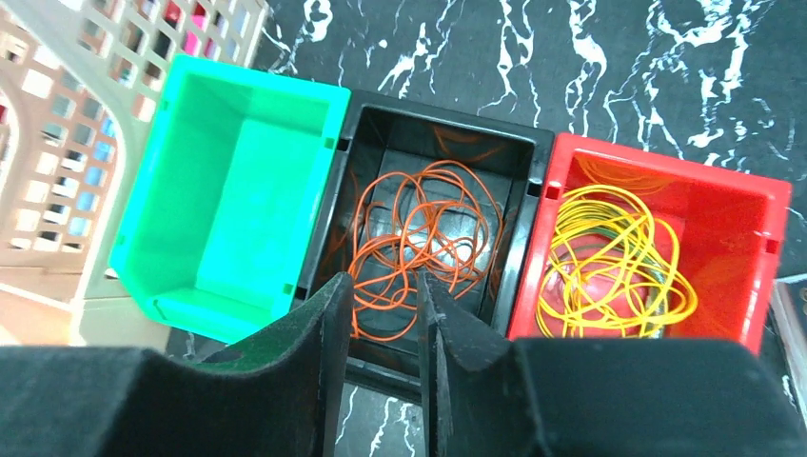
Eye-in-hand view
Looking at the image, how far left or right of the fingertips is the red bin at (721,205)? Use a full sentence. The left-right offset of the red bin at (721,205) with respect to the end effector is 190 millimetres to the right.
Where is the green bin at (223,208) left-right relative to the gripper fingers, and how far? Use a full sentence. The left/right displacement of the green bin at (223,208) relative to the tool tip is 135 millimetres to the left.
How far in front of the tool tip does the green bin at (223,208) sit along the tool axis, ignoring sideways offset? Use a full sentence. Counting only the direction the gripper points, the green bin at (223,208) is ahead of the jaw tips by 146 millimetres.
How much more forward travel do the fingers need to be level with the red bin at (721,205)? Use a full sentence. For the fingertips to be even with the red bin at (721,205), the arm must advance 77 millimetres.
